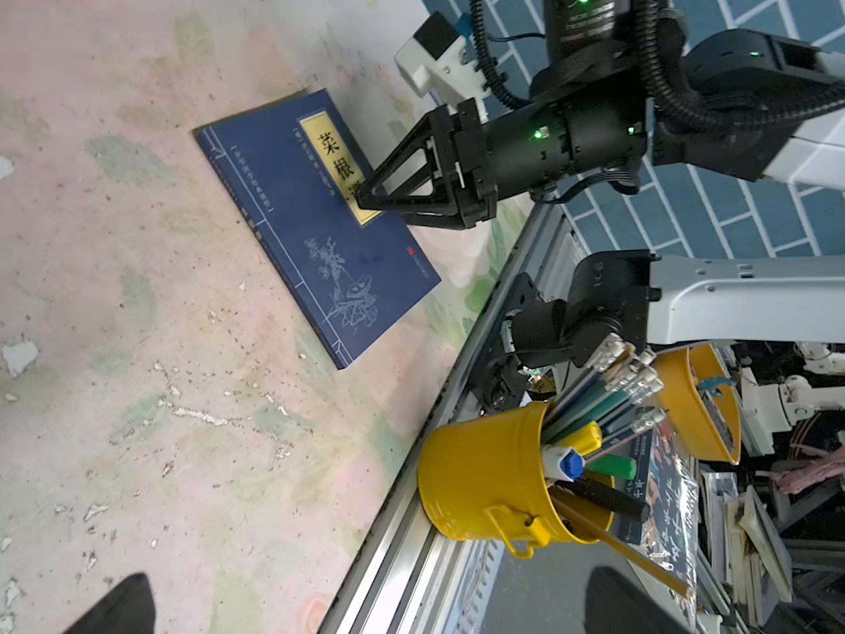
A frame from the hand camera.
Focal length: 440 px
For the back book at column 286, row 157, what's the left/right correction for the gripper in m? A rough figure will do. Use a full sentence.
The lateral offset of the back book at column 286, row 157 from the gripper fingertips is 0.06 m to the left.
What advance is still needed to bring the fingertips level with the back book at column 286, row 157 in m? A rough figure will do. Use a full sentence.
Only counting the approach direction, the back book at column 286, row 157 is forward of the fingertip plane by 0.31 m.
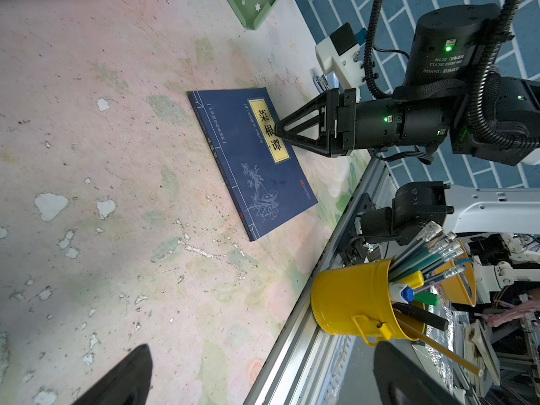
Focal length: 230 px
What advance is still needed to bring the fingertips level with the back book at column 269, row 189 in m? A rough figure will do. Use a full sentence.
Only counting the approach direction, the back book is forward of the fingertip plane by 0.25 m.
